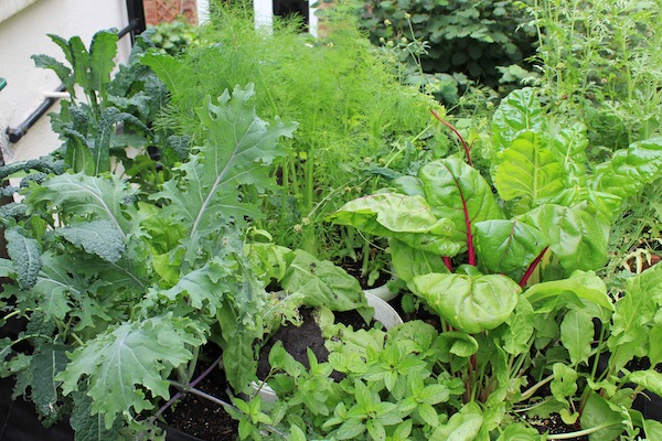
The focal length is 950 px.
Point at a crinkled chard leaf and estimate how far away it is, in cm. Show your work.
Pixel: (469, 299)
Endpoints: (414, 290), (514, 305)
Size in pixels = √((514 − 414)² + (305 − 290)²) = 101 px
Actual size ≈ 15.0 cm
Depth = focal length × actual size ÷ size in pixels = 950 × 15.0 ÷ 101 = 141.1 cm
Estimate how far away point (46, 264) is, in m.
1.404
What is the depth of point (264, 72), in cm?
172.8
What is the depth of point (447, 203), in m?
1.593
